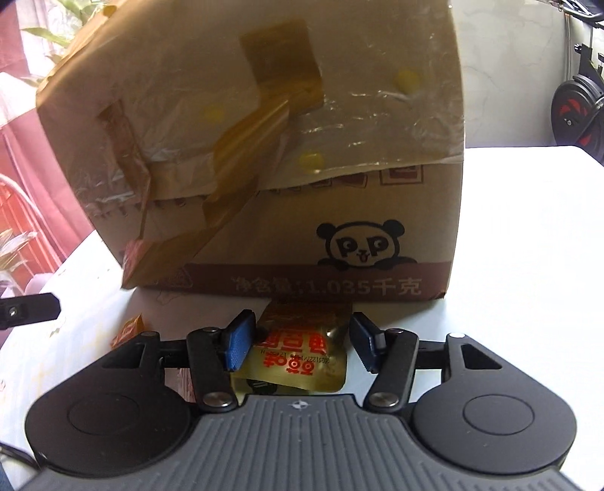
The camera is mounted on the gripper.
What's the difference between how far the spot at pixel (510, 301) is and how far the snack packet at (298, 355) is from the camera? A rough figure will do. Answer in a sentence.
With the snack packet at (298, 355) set to zero depth, the spot at pixel (510, 301) sits at 30 millimeters.
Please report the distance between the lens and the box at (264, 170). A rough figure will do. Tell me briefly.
The camera depth at the box at (264, 170) is 125 millimeters.
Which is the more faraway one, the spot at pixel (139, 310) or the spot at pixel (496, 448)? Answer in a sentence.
Of the spot at pixel (139, 310) and the spot at pixel (496, 448), the one sitting further away is the spot at pixel (139, 310).
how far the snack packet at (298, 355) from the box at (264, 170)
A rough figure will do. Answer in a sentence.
As the crow flies, the snack packet at (298, 355) to the box at (264, 170) is 84 millimeters.
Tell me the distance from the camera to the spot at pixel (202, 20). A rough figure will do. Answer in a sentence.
From the lens, the spot at pixel (202, 20) is about 85 millimeters away.
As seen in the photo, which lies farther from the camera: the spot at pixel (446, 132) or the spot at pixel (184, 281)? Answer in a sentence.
Ranking the spot at pixel (446, 132) and the spot at pixel (184, 281) by depth, the farther comes out as the spot at pixel (184, 281).
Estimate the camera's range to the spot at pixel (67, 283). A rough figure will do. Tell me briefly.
The depth of the spot at pixel (67, 283) is 326 millimeters.
